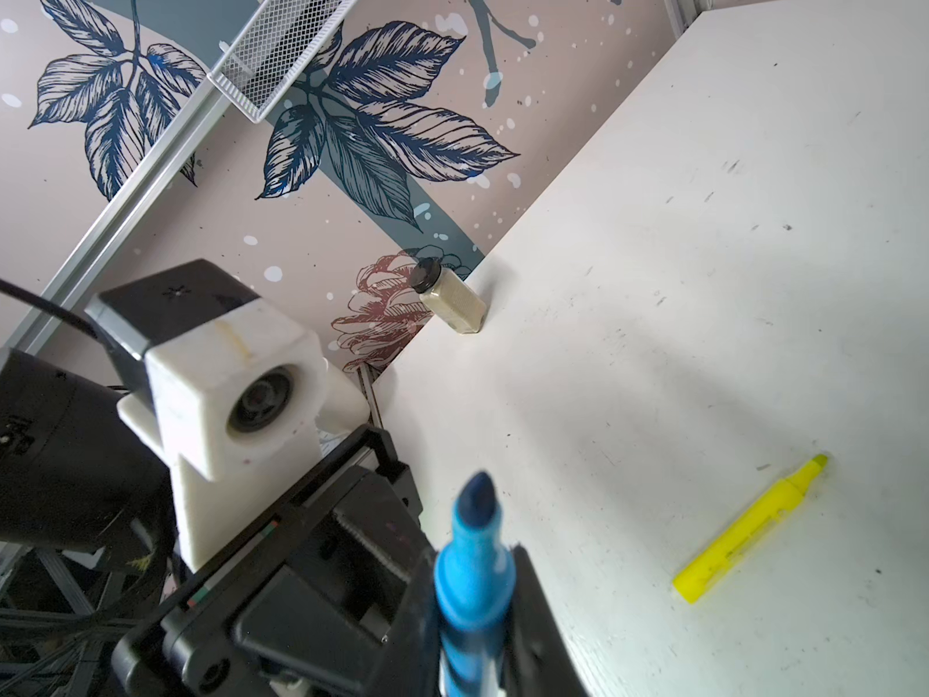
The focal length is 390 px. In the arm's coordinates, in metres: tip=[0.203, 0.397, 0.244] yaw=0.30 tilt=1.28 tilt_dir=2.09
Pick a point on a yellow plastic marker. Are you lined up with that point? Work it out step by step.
Yellow plastic marker: at (752, 530)
Where the gripper would land if lowered vertically: (698, 656)
Gap right in the image ≈ 0.055 m
Gap up in the image ≈ 0.053 m
Image right, in the arm's axes = (cos(yaw), sin(yaw)) = (cos(0.30), sin(0.30)) = (0.955, 0.296)
Image up, in the arm's axes = (-sin(yaw), cos(yaw)) = (-0.296, 0.955)
Move = gap right × image right + gap up × image up = 0.055 × (0.955, 0.296) + 0.053 × (-0.296, 0.955) = (0.037, 0.067) m
Target = tip + move = (0.203, 0.397) + (0.037, 0.067) = (0.240, 0.464) m
Length of the move = √(0.037² + 0.067²) = 0.077 m
Lined up (within 0.02 m)? 0.077 ≥ 0.02, so no
